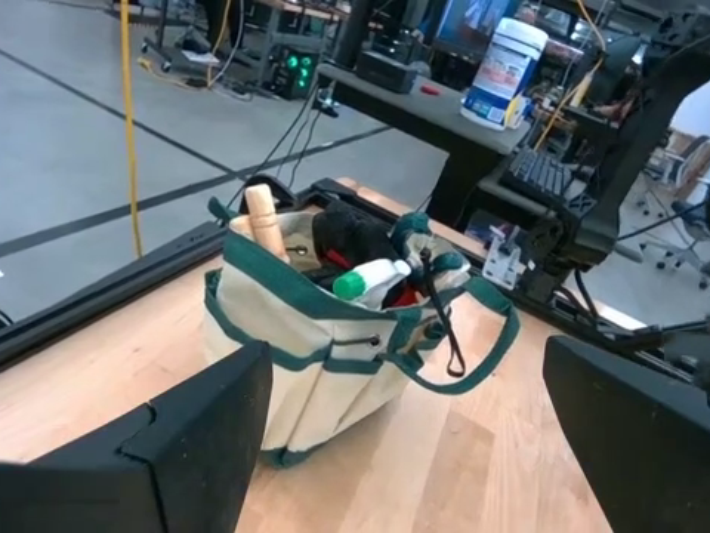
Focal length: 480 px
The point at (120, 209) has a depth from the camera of 2.152m.
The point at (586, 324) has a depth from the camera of 0.663m.
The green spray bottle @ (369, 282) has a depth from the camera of 0.288m.
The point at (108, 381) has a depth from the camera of 0.352m.
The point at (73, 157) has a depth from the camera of 2.398m.
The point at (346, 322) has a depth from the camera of 0.282m.
